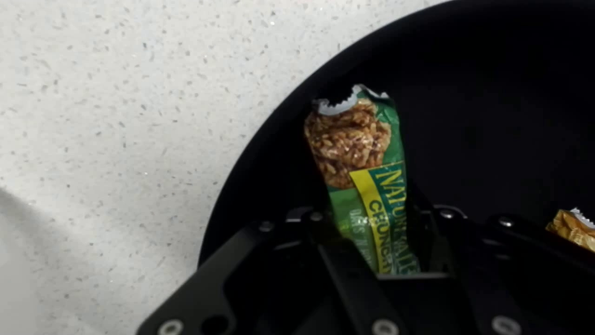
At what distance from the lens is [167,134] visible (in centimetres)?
19.1

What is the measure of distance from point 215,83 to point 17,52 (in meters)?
0.10

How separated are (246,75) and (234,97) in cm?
1.4

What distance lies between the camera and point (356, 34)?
0.611ft

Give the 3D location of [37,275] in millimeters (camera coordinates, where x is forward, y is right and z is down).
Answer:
(203, -158, 67)

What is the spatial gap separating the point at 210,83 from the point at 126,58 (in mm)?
45

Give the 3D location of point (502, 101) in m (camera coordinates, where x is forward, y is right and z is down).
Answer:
(0.197, 0.117, -0.036)

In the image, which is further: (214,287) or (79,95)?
(79,95)

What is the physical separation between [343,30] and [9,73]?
0.18 meters

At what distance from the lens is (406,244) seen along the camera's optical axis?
0.15 m

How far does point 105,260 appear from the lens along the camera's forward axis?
20.5 centimetres

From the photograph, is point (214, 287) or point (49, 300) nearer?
point (214, 287)

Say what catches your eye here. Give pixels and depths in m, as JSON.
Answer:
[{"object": "green granola bar", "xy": [355, 144], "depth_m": 0.146}]

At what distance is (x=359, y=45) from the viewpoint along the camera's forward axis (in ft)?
0.42

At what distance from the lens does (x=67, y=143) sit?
0.615ft

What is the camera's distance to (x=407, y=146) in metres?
0.20

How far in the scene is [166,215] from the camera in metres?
0.20

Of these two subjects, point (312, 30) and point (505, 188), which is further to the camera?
point (505, 188)
